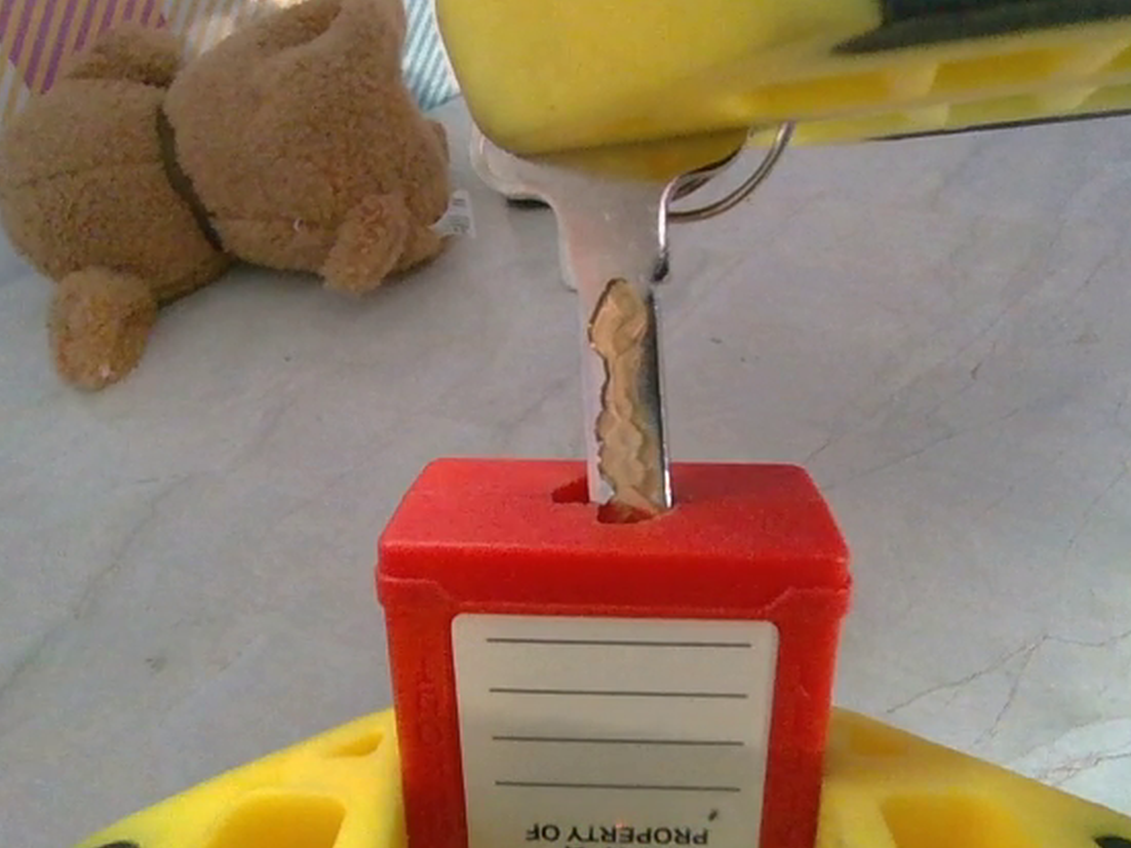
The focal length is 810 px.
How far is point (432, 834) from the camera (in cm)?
7.3
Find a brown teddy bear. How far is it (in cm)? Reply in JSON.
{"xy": [284, 150], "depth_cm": 36.7}
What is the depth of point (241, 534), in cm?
31.0
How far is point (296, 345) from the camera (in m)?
0.399
